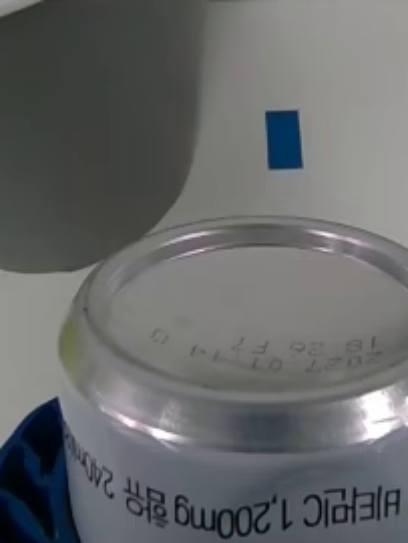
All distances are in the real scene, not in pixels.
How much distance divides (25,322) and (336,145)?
0.619 ft

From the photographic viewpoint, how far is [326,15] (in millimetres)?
467

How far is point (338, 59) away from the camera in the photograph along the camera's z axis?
45.5 cm

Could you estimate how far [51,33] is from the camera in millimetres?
214

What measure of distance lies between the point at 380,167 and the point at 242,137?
79 millimetres

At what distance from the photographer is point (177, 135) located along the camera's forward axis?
36.4 cm

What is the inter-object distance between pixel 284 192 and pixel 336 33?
0.11 metres

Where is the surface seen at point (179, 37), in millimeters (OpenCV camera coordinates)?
(-9, -87, 286)

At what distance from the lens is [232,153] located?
1.427 feet

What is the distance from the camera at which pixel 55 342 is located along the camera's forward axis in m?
0.40

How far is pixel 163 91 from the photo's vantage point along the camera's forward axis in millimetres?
306

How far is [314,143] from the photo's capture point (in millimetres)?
435

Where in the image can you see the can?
[268,415]

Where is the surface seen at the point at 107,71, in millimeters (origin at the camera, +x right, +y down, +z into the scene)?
(-32, -65, 254)

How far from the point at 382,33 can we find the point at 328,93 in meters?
0.06
